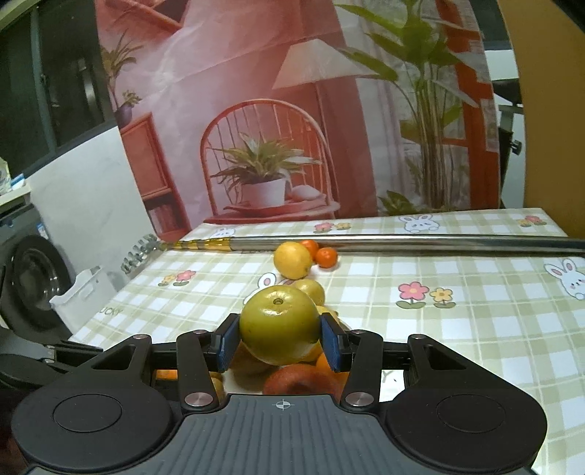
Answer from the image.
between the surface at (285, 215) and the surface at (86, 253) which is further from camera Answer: The surface at (86, 253)
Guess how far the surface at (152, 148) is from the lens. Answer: 83.9 centimetres
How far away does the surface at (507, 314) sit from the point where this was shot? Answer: 23.5 centimetres
